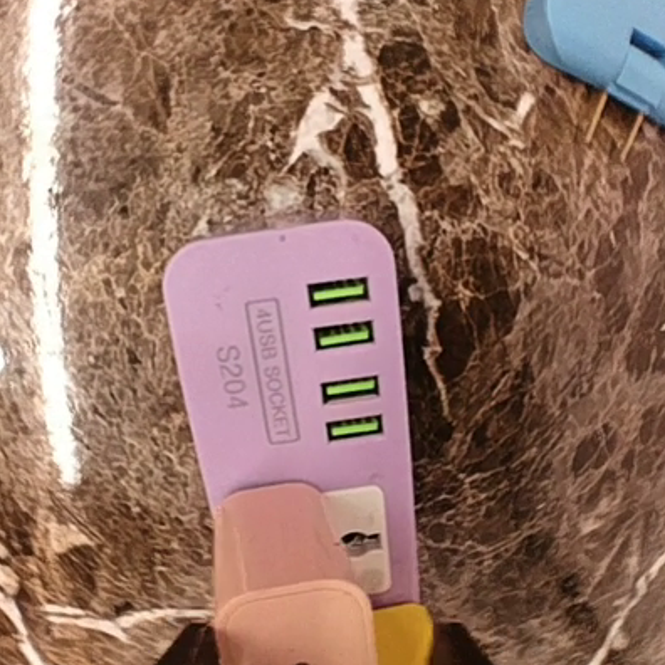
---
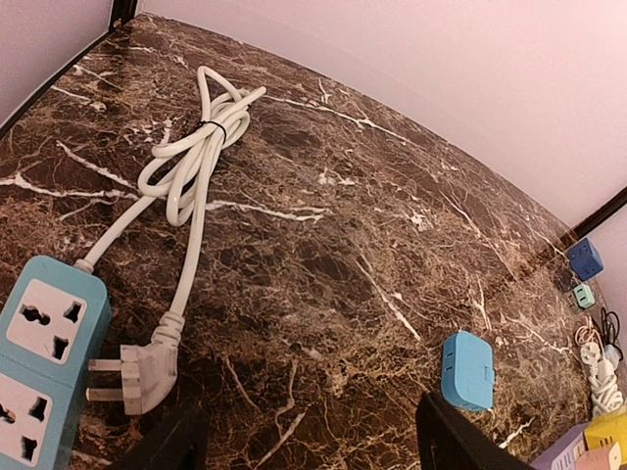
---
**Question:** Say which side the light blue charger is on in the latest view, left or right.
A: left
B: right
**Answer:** B

